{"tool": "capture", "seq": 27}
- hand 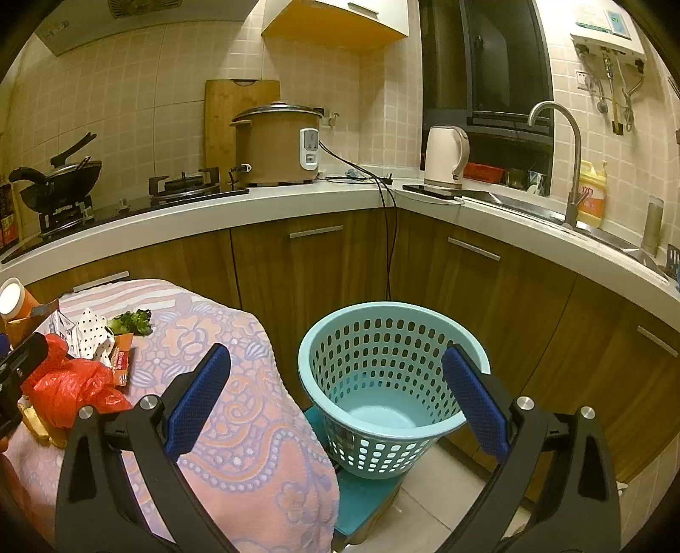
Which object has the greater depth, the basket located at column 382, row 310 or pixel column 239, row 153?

pixel column 239, row 153

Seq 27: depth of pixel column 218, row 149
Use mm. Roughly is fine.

817 mm

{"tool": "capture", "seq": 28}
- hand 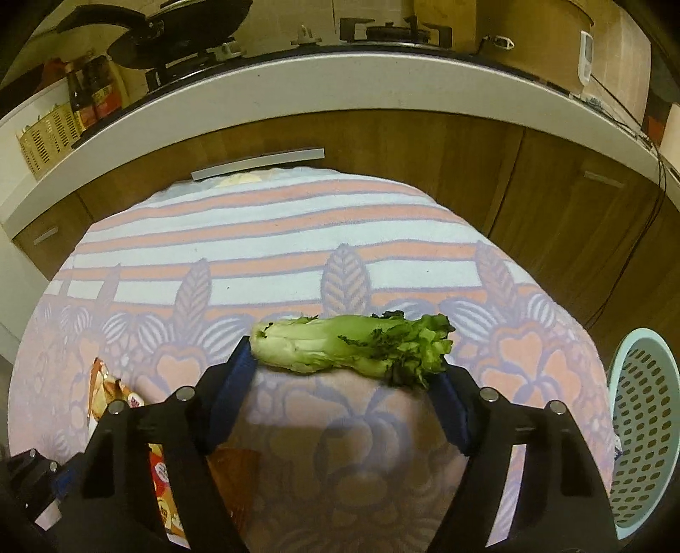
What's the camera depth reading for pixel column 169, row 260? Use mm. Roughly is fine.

170 mm

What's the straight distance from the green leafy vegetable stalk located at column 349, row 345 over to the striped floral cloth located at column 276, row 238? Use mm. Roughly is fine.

100 mm

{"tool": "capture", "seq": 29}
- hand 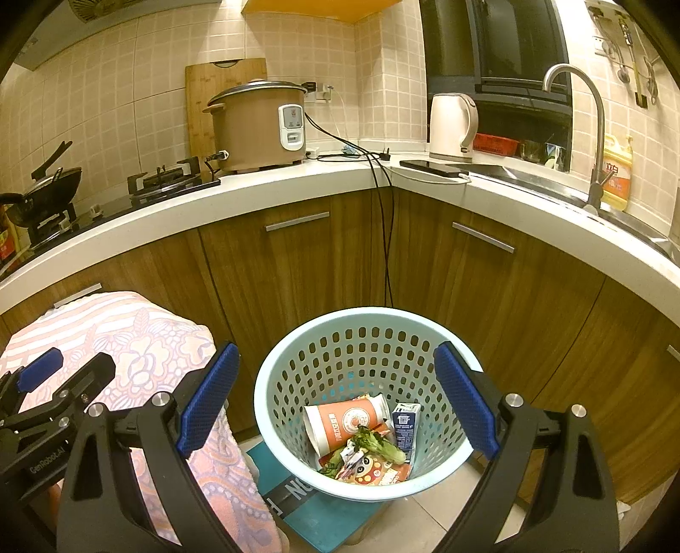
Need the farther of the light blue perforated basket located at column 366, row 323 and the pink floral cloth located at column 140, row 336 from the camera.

the light blue perforated basket

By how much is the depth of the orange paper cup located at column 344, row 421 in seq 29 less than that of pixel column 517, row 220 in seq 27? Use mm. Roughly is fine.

77 mm

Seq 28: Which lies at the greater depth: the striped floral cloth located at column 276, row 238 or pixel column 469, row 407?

the striped floral cloth located at column 276, row 238

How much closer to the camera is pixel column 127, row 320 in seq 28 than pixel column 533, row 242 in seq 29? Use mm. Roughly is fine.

200 mm

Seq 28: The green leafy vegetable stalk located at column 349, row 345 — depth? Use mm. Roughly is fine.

103 mm

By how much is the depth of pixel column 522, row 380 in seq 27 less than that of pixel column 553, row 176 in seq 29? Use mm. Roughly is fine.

151 mm

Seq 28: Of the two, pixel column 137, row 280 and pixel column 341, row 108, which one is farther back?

pixel column 341, row 108

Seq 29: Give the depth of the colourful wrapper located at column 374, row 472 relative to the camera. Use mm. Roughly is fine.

308 mm

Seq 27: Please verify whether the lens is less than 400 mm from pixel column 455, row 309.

no

